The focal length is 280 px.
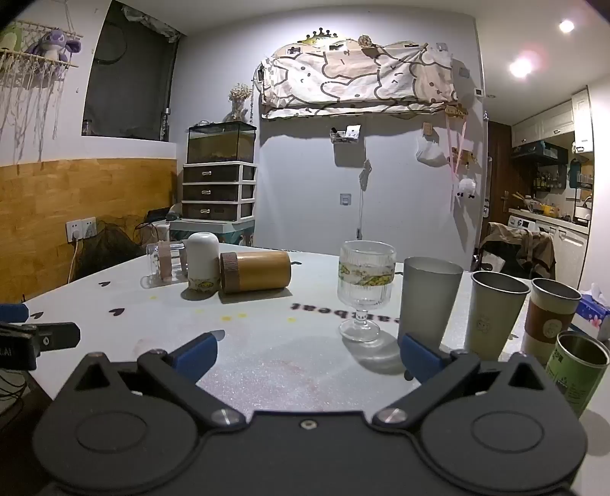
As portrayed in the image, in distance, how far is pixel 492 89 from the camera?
1723 mm

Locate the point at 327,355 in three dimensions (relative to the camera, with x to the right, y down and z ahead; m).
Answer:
(0.019, 0.107, 0.329)

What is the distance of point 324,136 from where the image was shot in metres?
1.252

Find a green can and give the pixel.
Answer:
(575, 368)

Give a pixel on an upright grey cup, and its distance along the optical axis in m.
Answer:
[429,301], 0.307 m

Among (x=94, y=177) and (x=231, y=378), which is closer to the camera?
(x=231, y=378)

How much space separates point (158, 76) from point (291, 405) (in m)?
1.857

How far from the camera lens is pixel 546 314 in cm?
26.1

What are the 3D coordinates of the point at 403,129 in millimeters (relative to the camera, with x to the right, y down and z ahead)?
(420, -620, 1150)

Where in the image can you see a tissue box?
(595, 311)

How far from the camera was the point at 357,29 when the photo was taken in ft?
3.448

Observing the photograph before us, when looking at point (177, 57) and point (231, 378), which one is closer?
point (231, 378)

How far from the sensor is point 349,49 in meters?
1.080

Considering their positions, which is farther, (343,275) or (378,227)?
(378,227)

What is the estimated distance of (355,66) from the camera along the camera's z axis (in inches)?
43.15

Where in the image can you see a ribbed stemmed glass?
(365, 291)

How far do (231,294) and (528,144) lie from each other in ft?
10.594

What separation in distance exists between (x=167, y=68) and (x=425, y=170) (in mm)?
1642

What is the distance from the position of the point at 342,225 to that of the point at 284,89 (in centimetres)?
74.5

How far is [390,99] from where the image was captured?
3.587 feet

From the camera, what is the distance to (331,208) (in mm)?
1343
